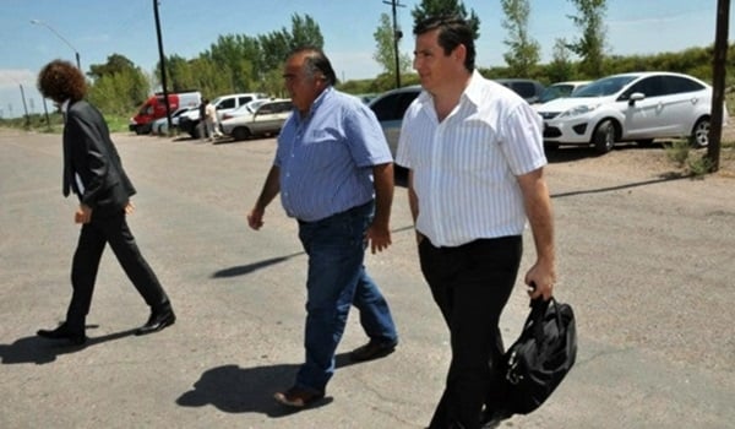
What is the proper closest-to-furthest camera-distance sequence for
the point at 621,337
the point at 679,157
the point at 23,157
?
the point at 621,337, the point at 679,157, the point at 23,157

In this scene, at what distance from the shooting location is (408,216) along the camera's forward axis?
8.43 m

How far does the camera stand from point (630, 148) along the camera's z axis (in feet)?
43.8

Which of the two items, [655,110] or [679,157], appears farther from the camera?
[655,110]

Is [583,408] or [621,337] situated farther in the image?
[621,337]

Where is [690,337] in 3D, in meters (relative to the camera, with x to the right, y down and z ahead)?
(1.93, 0.73, 4.14)

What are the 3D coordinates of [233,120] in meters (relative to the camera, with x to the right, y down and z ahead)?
(-4.64, -3.25, 24.06)

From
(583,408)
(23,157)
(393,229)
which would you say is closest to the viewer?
(583,408)

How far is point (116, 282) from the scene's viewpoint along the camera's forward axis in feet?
20.5

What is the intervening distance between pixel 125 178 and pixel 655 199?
21.6 ft

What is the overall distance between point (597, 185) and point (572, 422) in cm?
723

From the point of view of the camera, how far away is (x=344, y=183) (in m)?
3.39

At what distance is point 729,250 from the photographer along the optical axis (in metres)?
6.00

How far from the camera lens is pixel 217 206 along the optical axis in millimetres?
10125

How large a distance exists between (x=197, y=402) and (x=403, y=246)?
351 centimetres

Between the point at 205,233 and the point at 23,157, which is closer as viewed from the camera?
the point at 205,233

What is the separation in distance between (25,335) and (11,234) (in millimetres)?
4614

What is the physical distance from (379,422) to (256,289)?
8.44 ft

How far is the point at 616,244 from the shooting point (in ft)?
21.4

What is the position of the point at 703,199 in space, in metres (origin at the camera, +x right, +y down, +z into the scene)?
(4.09, -0.19, 8.45)

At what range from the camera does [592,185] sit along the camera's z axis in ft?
32.7

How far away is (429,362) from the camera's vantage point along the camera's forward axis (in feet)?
13.1

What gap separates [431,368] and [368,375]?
360 millimetres
